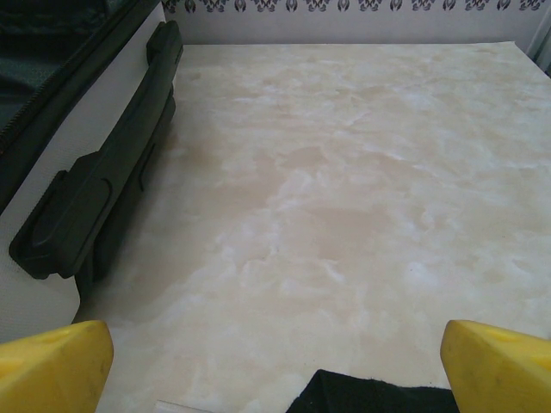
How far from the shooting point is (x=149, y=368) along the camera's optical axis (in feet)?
0.536

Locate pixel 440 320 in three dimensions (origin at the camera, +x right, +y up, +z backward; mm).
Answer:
(86, -58, -176)

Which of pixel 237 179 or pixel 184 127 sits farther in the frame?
pixel 184 127

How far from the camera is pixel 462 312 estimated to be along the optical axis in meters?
0.178

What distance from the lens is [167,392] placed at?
0.512 feet

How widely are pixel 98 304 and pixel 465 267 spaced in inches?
8.31

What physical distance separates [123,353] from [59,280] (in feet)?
0.168

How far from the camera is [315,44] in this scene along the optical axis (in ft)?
1.343

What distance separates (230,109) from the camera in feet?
1.042

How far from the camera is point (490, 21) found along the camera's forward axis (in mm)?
391

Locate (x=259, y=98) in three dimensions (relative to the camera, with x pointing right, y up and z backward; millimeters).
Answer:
(-16, 109, -329)

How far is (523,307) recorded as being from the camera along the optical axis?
0.588 feet

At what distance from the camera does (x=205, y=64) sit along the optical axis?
0.382 metres

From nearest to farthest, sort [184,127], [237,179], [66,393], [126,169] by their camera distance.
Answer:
[66,393]
[126,169]
[237,179]
[184,127]

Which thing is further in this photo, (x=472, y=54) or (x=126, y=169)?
(x=472, y=54)

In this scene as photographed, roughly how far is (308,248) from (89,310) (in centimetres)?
12.9

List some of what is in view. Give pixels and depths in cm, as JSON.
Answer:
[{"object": "luggage handle", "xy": [104, 190], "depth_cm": 15.5}]

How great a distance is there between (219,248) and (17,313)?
0.352 ft
